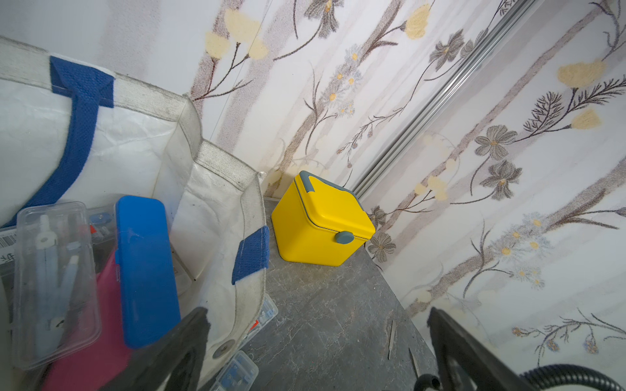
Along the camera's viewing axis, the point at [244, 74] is forty-two centimetres out.
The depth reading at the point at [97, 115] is twenty centimetres.
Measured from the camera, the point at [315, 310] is forty-five centimetres away.
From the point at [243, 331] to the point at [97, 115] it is twenty-three centimetres.
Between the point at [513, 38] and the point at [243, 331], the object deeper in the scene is the point at [513, 38].
